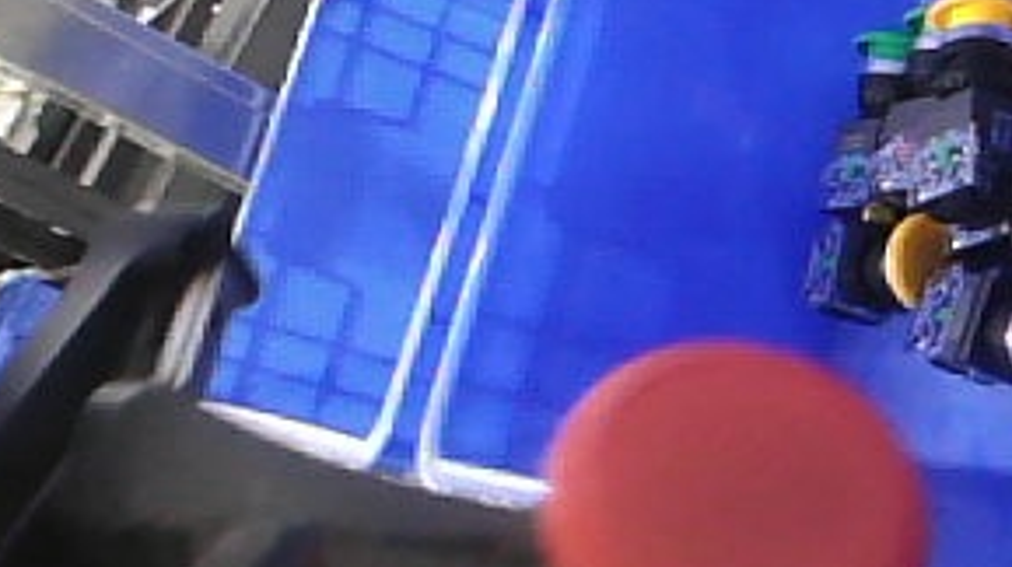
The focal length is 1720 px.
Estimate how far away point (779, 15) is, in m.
0.719
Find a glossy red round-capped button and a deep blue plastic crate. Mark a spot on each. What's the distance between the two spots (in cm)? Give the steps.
Glossy red round-capped button: pixel (730, 516), depth: about 15.9 cm
Deep blue plastic crate: pixel (365, 201), depth: about 109.9 cm
Gap across the image: about 22.9 cm
Depth gap = 109.9 - 15.9 = 94.0 cm
Straight-line distance = sqrt(gap across the image^2 + depth gap^2) = sqrt(22.9^2 + 94.0^2) = 96.7 cm
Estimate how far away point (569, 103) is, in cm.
67.1
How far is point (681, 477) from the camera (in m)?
0.161
